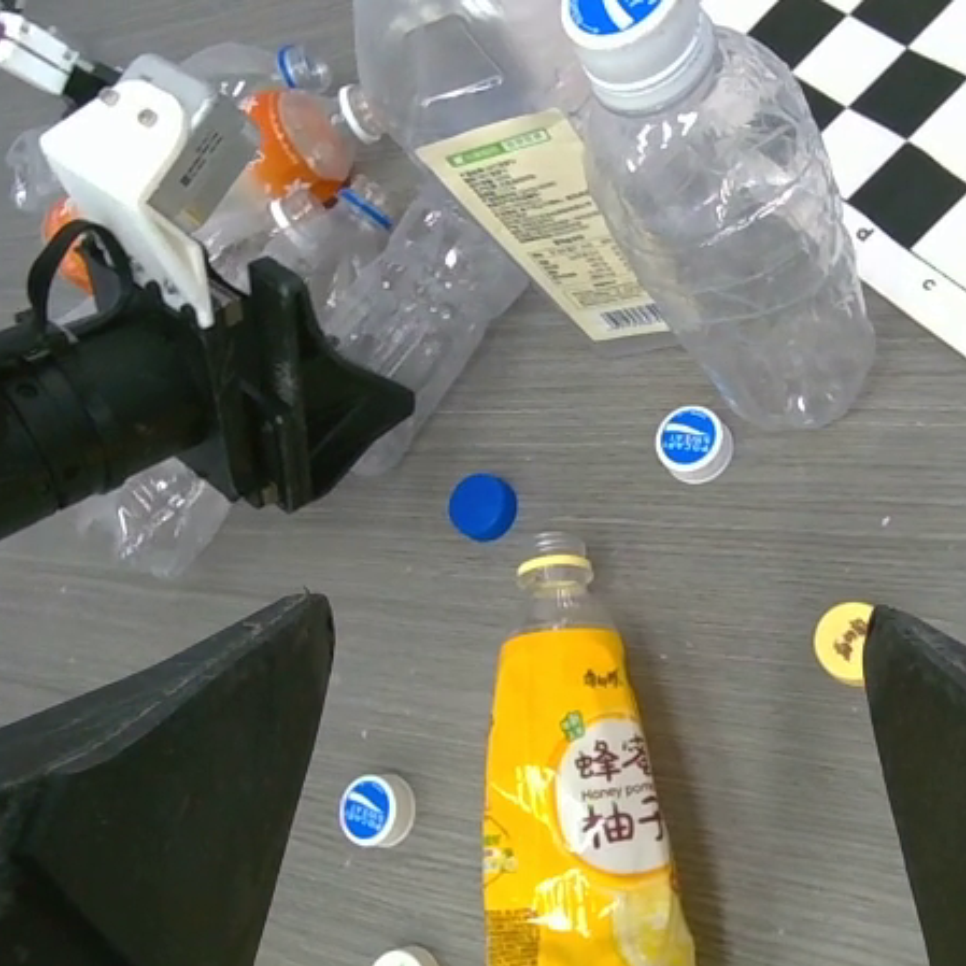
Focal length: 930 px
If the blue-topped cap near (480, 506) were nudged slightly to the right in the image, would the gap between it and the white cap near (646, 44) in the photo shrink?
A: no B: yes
B
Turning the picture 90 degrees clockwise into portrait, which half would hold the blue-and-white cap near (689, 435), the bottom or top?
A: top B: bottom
B
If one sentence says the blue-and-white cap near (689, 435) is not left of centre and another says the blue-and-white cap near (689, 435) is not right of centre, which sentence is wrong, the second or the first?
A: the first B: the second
B
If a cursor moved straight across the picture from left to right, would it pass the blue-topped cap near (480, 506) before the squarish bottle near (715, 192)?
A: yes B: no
A
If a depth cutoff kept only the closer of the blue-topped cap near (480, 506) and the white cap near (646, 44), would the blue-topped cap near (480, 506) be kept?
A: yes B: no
B
